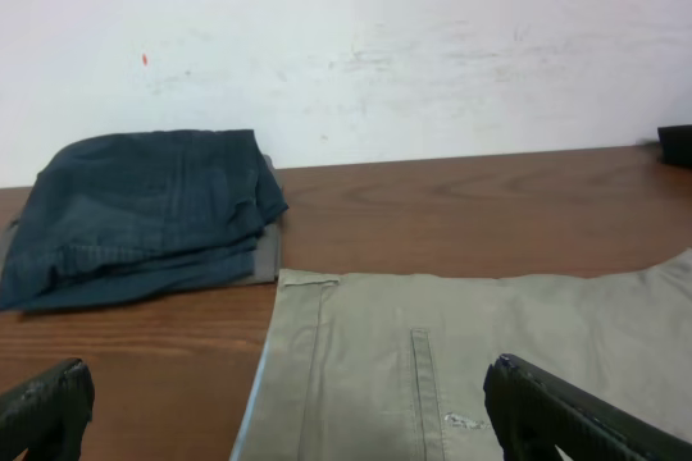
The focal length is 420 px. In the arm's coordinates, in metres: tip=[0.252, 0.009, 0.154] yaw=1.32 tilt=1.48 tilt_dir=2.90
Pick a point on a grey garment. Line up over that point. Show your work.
Grey garment: at (268, 245)
Where the gripper would land: below the image
Offset right in the image ≈ -0.030 m
Offset up in the image ≈ 0.281 m
Image right, in the arm's axes = (cos(yaw), sin(yaw)) = (cos(1.32), sin(1.32)) = (0.248, 0.969)
Image up, in the arm's axes = (-sin(yaw), cos(yaw)) = (-0.969, 0.248)
Move = offset right × image right + offset up × image up = -0.030 × (0.248, 0.969) + 0.281 × (-0.969, 0.248) = (-0.280, 0.041) m
Goal = tip + move = (0.252, 0.009) + (-0.280, 0.041) = (-0.028, 0.050) m
Length of the move = √((-0.280)² + 0.041²) = 0.283 m
Lined up before the move (within 0.02 m)? 0.283 ≥ 0.02, so no
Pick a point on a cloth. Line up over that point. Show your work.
Cloth: at (154, 204)
Where the gripper would land: below the image
Offset right in the image ≈ -0.147 m
Offset up in the image ≈ 0.316 m
Image right, in the arm's axes = (cos(yaw), sin(yaw)) = (cos(1.32), sin(1.32)) = (0.248, 0.969)
Image up, in the arm's axes = (-sin(yaw), cos(yaw)) = (-0.969, 0.248)
Move = offset right × image right + offset up × image up = -0.147 × (0.248, 0.969) + 0.316 × (-0.969, 0.248) = (-0.343, -0.064) m
Goal = tip + move = (0.252, 0.009) + (-0.343, -0.064) = (-0.091, -0.055) m
Length of the move = √((-0.343)² + (-0.064)²) = 0.349 m
Lined up before the move (within 0.02 m)? 0.349 ≥ 0.02, so no
